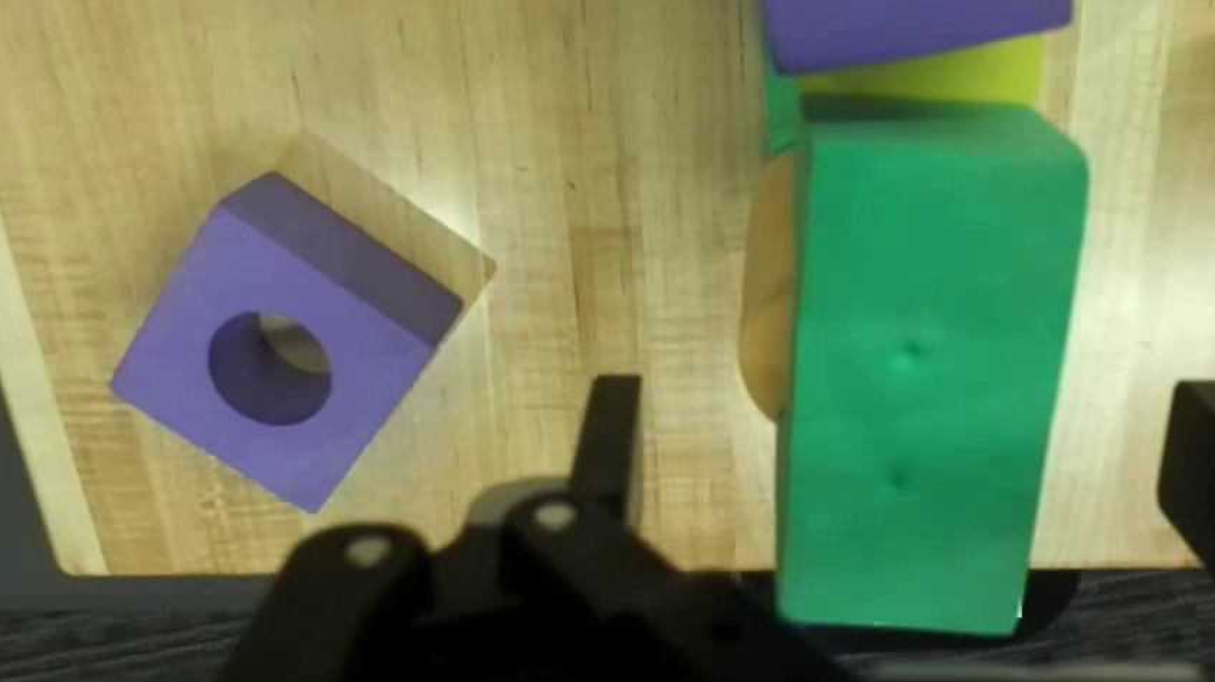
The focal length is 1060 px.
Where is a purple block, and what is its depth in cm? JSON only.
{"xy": [281, 258], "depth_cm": 30.8}
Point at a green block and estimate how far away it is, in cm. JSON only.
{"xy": [939, 189], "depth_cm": 13.7}
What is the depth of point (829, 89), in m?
0.17
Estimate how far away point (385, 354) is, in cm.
31.9
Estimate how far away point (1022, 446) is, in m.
0.15
